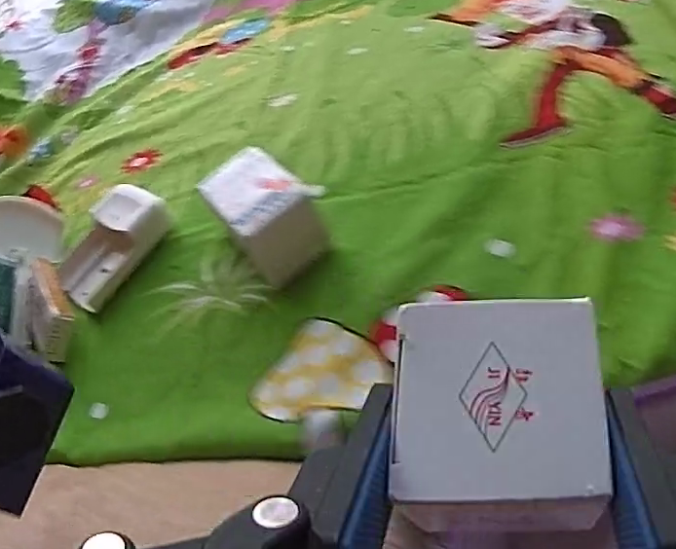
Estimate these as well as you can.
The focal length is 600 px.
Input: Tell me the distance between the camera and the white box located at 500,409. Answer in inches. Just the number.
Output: 4.0
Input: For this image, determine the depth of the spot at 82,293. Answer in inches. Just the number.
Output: 14.5
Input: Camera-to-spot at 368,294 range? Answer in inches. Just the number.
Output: 11.2
